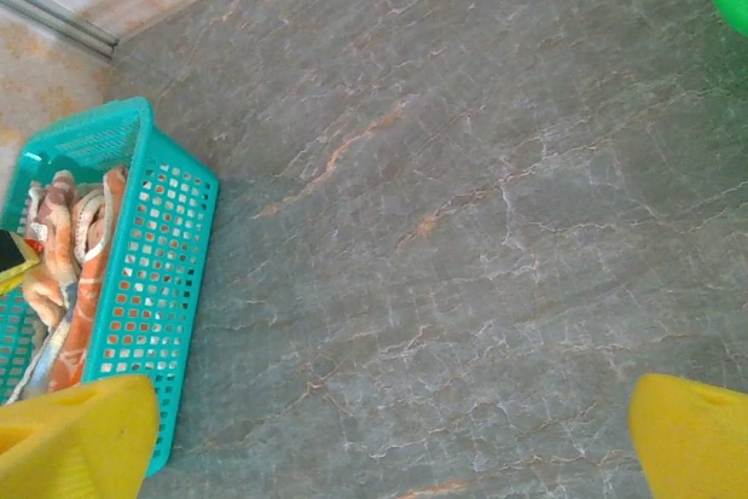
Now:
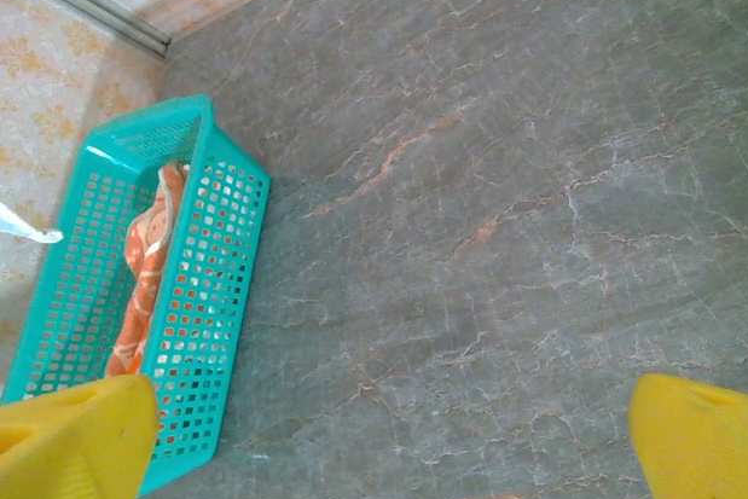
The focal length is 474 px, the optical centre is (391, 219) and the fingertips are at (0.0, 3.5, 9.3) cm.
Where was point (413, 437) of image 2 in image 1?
[361, 432]
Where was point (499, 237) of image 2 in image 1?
[438, 231]
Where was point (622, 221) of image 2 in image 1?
[552, 212]
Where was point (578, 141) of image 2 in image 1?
[510, 136]
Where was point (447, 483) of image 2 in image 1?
[393, 476]
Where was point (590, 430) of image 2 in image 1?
[524, 415]
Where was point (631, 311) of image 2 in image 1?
[561, 298]
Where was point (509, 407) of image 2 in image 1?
[450, 398]
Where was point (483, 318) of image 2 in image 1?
[425, 311]
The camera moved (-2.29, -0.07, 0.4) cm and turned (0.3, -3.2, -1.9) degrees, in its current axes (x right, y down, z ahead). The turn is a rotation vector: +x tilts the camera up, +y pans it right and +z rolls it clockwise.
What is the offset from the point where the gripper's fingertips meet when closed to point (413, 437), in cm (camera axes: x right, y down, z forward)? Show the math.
Same point in image 1: (361, 432)
Lens distortion: small
Without the rotation = (361, 432) rotated by (-0.3, 3.2, 1.9) degrees = (380, 434)
Shift in x = 380 − 413 = -33 px
Pixels from centre = 380 − 391 = -11 px
Depth = (focal length × move right − pixels from centre × move ahead) ÷ shift = (474 × (-2.29) − (-11) × 0.4) ÷ (-33) = (-1085.46 − (-4.4)) ÷ (-33) = -1081.06 ÷ (-33) = 32.8 cm
Right of the camera = (x − centre x) × depth ÷ focal length = (413 − 391) × 32.8 ÷ 474 = 1.5 cm
Down from the camera = (y − centre y) × depth ÷ focal length = (437 − 219) × 32.8 ÷ 474 = 15.1 cm
From the fingertips = (right, down, depth) − fingertips = (1.5, 15.1, 32.8) − (0.0, 3.5, 9.3) = (1.5, 11.6, 23.5) cm
Would the fingertips close on that exact spot? no
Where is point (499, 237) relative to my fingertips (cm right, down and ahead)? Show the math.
Same point in image 1: (438, 231)
Lens distortion: small
Without the rotation = (438, 231) rotated by (-0.3, 3.2, 1.9) degrees = (464, 236)
Shift in x = 464 − 499 = -35 px
Pixels from centre = 464 − 391 = 73 px
Depth = (focal length × move right − pixels from centre × move ahead) ÷ shift = (474 × (-2.29) − 73 × 0.4) ÷ (-35) = (-1085.46 − 29.2) ÷ (-35) = -1114.66 ÷ (-35) = 31.8 cm
Right of the camera = (x − centre x) × depth ÷ focal length = (499 − 391) × 31.8 ÷ 474 = 7.2 cm
Down from the camera = (y − centre y) × depth ÷ focal length = (237 − 219) × 31.8 ÷ 474 = 1.2 cm
From the fingertips = (right, down, depth) − fingertips = (7.2, 1.2, 31.8) − (0.0, 3.5, 9.3) = (7.2, -2.3, 22.5) cm
Would the fingertips close on that exact spot? no
